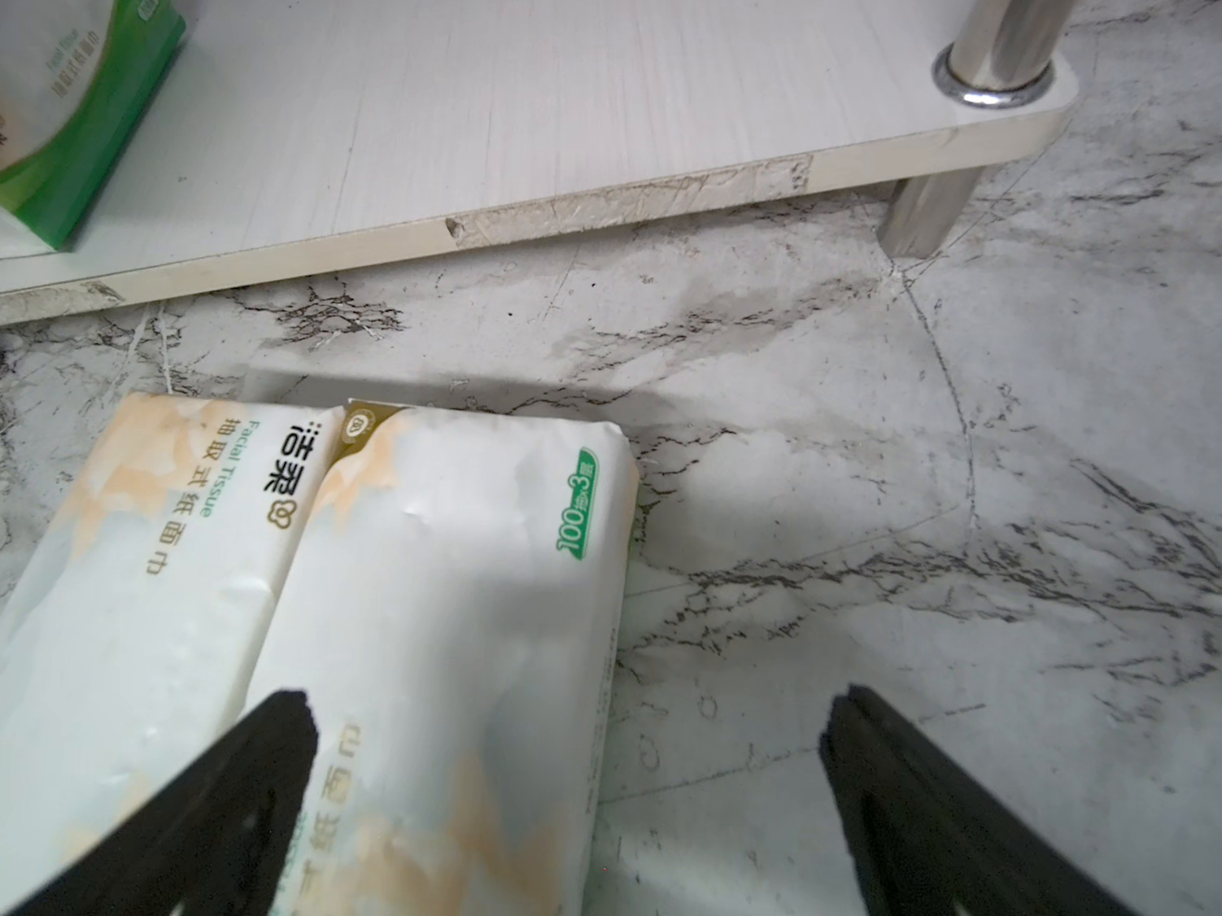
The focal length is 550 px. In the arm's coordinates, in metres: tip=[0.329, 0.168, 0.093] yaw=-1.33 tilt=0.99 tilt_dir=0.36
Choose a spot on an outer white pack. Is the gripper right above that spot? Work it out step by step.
Outer white pack: pixel (451, 599)
Where the gripper would land: (599, 732)
Gap right in the picture ~ -0.035 m
Gap up in the picture ~ 0.027 m
Picture right, in the arm's axes = (cos(yaw), sin(yaw)) = (cos(-1.33), sin(-1.33)) = (0.238, -0.971)
Picture up, in the arm's axes = (-sin(yaw), cos(yaw)) = (0.971, 0.238)
Move = gap right * picture right + gap up * picture up = -0.035 * (0.238, -0.971) + 0.027 * (0.971, 0.238) = (0.018, 0.040) m
New position = tip + move = (0.329, 0.168) + (0.018, 0.040) = (0.347, 0.208) m
Distance to move = sqrt(0.018**2 + 0.040**2) = 0.044 m
Lined up (within 0.02 m)? 0.044 >= 0.02, so no
